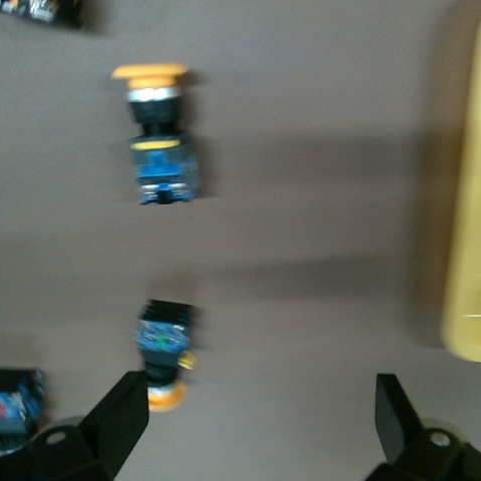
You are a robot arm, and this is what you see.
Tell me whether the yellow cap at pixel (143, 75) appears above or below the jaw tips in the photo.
above
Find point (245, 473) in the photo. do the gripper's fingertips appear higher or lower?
higher
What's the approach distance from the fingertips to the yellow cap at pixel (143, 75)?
2.4 inches
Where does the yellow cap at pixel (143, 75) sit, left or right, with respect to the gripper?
left
